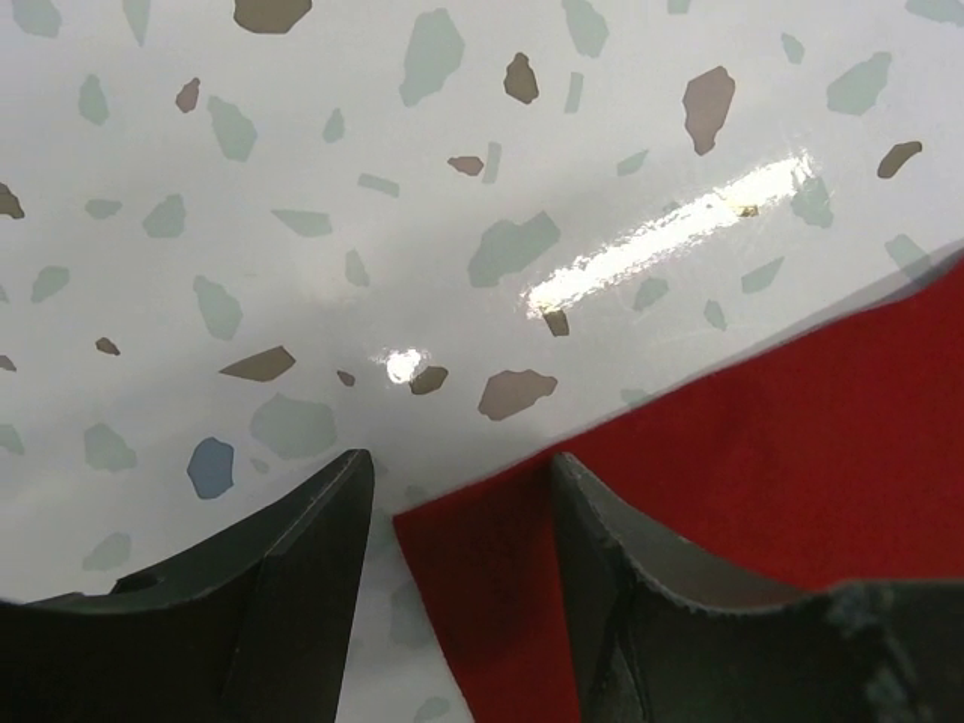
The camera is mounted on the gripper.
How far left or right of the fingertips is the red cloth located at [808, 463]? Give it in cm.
Right by 9.4 cm
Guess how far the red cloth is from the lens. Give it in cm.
Approximately 15.8 cm
